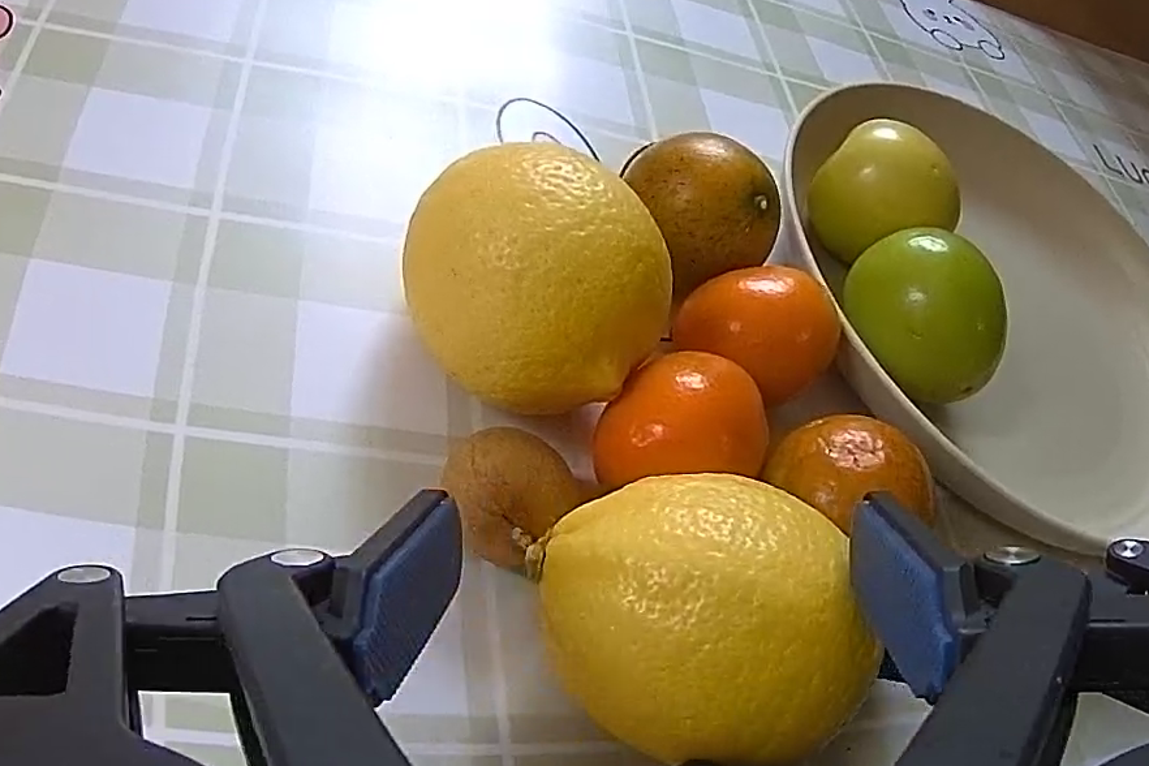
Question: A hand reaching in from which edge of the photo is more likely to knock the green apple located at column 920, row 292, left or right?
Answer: right

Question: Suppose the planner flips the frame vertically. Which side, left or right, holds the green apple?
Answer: right

